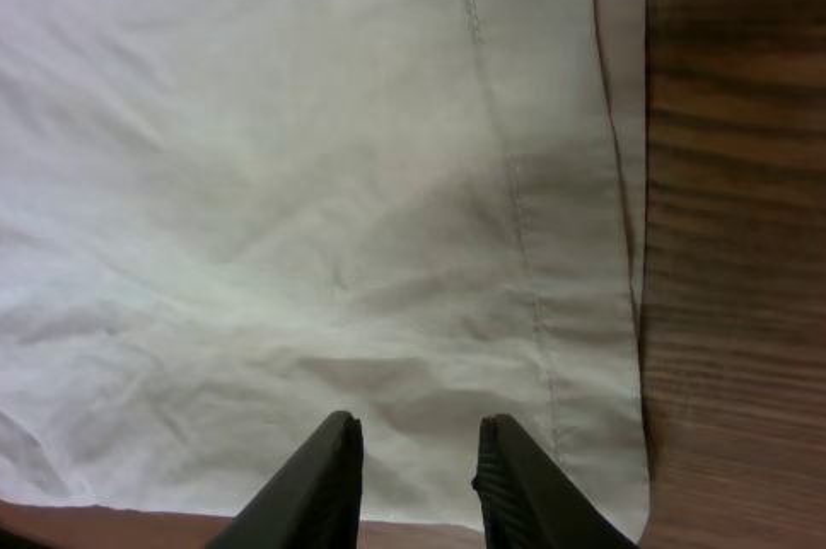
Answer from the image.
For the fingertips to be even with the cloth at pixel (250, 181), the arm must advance 97 mm.
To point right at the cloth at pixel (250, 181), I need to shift 54 mm to the left and 14 mm up.
